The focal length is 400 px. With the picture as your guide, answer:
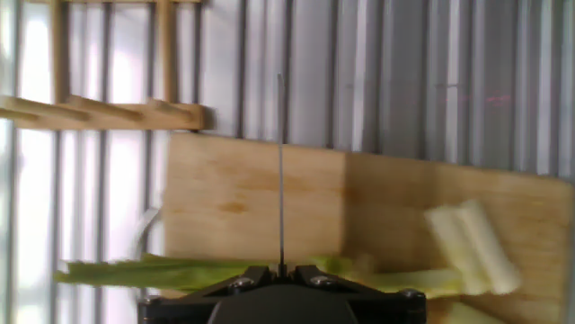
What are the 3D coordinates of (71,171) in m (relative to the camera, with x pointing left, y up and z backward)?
(0.189, -0.011, -0.351)

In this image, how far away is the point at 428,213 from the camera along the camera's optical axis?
0.322 meters

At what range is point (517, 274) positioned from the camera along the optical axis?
1.018ft

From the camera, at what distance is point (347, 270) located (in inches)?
12.75

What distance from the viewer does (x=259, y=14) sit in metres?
0.352

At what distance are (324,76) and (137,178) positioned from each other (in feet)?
0.603

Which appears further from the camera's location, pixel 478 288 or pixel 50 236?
pixel 50 236

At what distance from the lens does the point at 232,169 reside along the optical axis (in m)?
0.332

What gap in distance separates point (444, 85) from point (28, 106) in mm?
315

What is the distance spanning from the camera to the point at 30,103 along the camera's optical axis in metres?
0.273

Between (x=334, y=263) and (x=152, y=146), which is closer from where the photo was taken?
(x=334, y=263)

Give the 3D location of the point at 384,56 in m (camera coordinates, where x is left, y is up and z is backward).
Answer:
(-0.081, 0.087, -0.348)

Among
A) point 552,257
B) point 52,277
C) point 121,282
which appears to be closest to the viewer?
point 121,282

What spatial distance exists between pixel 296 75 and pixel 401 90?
9.0cm

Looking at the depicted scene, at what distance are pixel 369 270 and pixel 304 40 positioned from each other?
19.9 centimetres

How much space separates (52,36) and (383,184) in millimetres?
308

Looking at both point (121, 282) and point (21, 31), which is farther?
point (21, 31)

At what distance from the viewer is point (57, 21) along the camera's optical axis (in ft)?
1.150

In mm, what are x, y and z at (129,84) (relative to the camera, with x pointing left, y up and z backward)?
(138, 64, -351)

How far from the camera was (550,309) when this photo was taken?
322 millimetres

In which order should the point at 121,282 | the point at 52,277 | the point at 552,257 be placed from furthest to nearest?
the point at 52,277 → the point at 552,257 → the point at 121,282

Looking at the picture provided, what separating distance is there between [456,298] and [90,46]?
369mm

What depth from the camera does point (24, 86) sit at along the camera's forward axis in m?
0.354
